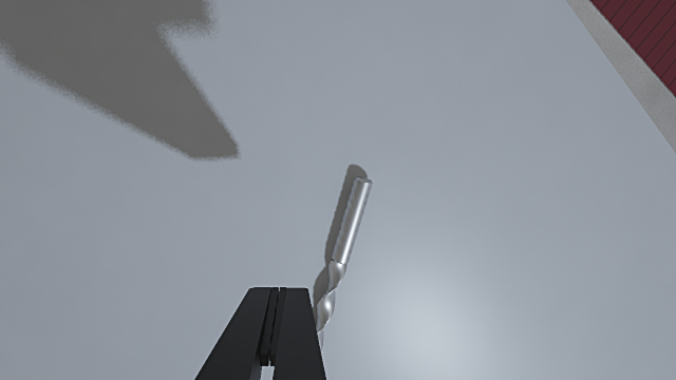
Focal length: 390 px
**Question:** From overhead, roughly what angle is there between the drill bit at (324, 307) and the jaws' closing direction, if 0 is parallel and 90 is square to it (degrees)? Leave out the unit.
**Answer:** 76

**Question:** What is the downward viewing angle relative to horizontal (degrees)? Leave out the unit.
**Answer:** 74

